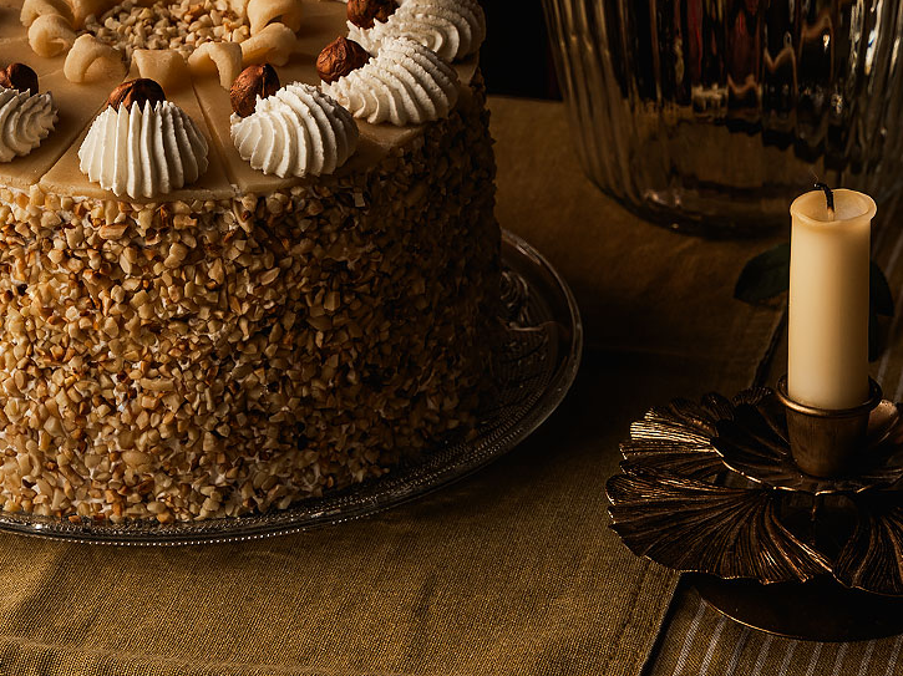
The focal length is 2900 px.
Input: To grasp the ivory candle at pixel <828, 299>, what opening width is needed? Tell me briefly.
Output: Around 0.022 meters, I'd say.
